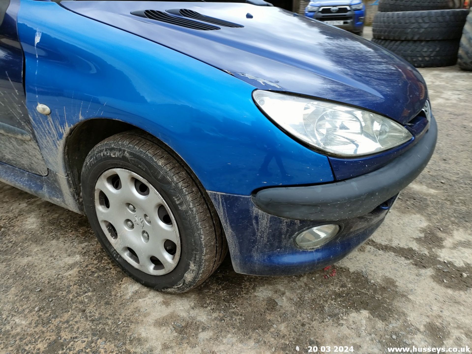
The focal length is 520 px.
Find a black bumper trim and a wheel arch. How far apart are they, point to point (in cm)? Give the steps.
Black bumper trim: pixel (350, 189), depth ≈ 155.2 cm
Wheel arch: pixel (99, 133), depth ≈ 193.1 cm
Difference across the image ≈ 87.2 cm
Depth difference = 193.1 − 155.2 = 37.9 cm
Straight-line distance = √(difference across the image² + depth difference²) = √(87.2² + 37.9²) = 95.1 cm
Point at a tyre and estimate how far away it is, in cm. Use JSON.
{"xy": [151, 213], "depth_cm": 175.8}
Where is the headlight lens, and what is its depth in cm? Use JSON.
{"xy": [331, 125], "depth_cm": 155.7}
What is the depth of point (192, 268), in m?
1.761
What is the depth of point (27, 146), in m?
1.989
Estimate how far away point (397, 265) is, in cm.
208.9
